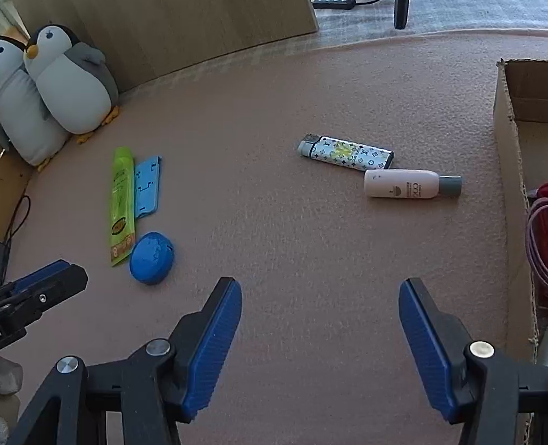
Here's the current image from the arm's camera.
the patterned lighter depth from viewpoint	261 mm
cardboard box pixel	[509, 128]
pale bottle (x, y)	[411, 184]
